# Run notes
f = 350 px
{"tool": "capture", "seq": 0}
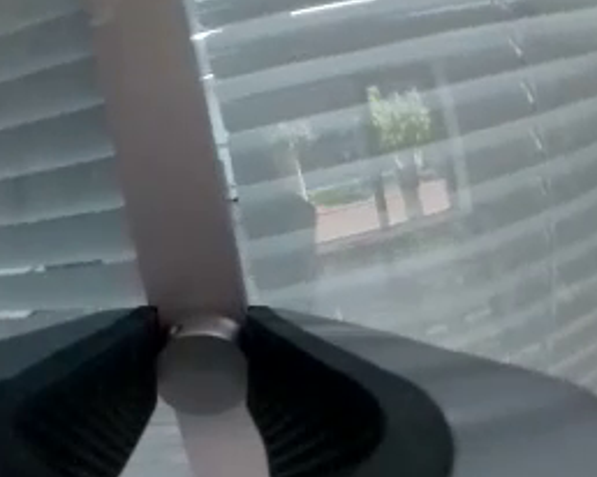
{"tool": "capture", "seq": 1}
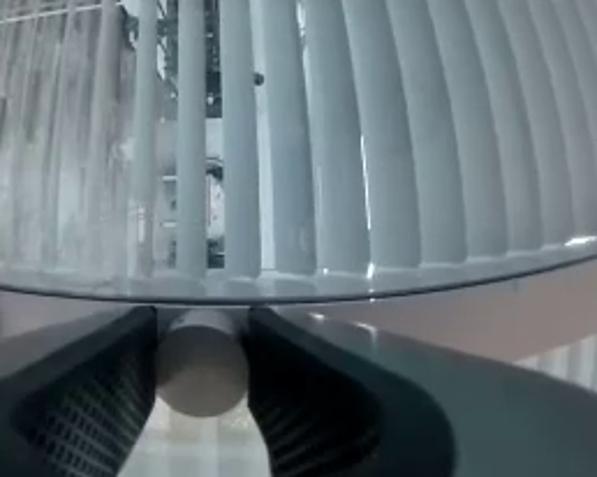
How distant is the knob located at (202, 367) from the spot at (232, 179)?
about 80 mm

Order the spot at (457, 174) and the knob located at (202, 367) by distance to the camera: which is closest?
the knob located at (202, 367)

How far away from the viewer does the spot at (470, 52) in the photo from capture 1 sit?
about 168 mm

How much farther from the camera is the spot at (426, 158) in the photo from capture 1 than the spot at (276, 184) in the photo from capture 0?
26 mm

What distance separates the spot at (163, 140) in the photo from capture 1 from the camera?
about 148 mm

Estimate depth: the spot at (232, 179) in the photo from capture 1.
about 152 mm

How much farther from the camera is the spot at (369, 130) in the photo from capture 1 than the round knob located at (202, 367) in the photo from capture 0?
53 mm

